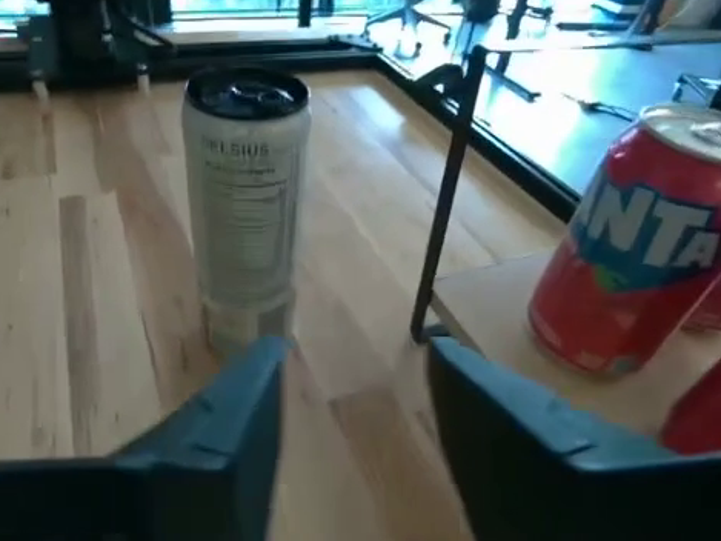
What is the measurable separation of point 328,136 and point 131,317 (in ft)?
0.996

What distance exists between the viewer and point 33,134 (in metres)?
0.454

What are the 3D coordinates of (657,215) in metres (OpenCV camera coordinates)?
(0.116, -0.021, 0.204)

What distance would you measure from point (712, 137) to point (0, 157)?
509 mm

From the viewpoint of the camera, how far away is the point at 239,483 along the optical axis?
61 mm

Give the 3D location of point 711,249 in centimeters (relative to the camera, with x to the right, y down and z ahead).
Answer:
(13.7, -0.8, 20.5)

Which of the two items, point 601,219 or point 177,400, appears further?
point 177,400

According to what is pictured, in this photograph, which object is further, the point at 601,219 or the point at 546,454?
the point at 601,219

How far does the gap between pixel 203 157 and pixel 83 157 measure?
29.8 centimetres

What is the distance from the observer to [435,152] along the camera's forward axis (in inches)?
21.14

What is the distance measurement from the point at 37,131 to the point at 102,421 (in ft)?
1.133

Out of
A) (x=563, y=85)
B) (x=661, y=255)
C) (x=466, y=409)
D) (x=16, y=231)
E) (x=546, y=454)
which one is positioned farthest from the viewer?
(x=563, y=85)

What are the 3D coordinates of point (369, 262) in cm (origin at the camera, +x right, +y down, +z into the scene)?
(0.6, -0.7, 38.6)

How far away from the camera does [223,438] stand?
61 mm

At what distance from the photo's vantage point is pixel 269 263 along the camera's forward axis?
249 millimetres

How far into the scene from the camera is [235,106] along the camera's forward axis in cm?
20.5

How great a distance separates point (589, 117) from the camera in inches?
120.57

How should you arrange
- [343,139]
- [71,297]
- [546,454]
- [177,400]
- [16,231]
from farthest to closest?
1. [343,139]
2. [16,231]
3. [71,297]
4. [177,400]
5. [546,454]

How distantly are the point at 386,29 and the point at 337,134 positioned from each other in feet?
11.338

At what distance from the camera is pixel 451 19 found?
3585mm

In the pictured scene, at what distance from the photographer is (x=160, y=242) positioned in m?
0.366

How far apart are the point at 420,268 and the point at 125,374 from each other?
222 mm

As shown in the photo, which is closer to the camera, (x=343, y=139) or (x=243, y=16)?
(x=343, y=139)
